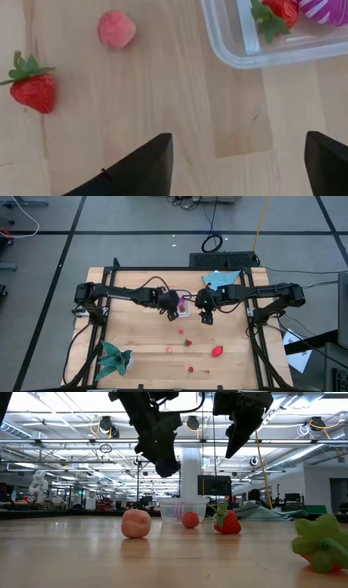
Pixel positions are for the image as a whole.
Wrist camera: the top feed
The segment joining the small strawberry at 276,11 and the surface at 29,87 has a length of 20 centimetres.
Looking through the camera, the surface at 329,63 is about 25 centimetres away.
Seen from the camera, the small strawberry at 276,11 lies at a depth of 23 centimetres.
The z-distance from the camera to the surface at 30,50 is 28 centimetres.
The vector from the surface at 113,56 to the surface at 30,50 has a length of 7 centimetres.
